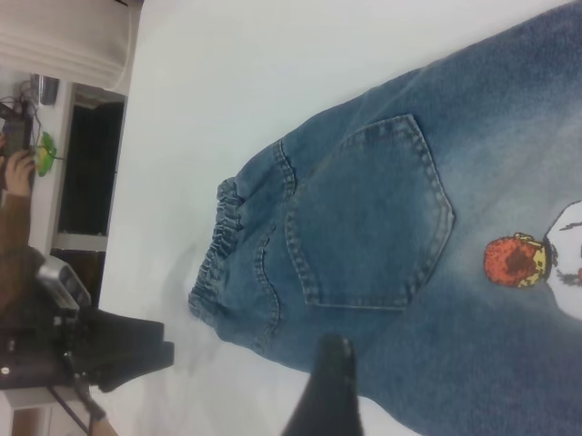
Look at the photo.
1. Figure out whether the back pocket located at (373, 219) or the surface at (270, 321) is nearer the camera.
The back pocket located at (373, 219)
